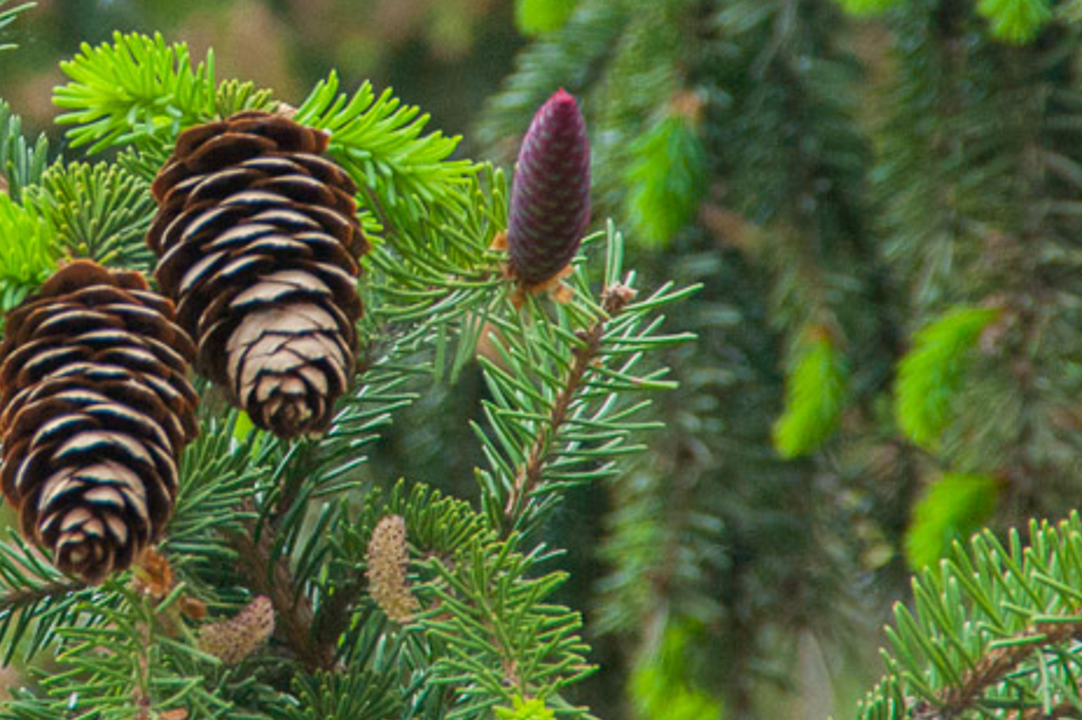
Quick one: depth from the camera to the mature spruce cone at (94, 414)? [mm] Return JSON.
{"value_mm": 469}
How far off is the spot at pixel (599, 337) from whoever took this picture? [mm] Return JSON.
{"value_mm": 510}
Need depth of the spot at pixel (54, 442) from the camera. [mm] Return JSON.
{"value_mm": 469}
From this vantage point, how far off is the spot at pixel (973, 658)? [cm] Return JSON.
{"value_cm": 50.2}
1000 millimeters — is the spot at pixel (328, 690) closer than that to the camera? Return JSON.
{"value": true}
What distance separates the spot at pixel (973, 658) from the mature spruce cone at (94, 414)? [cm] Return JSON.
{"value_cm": 17.4}
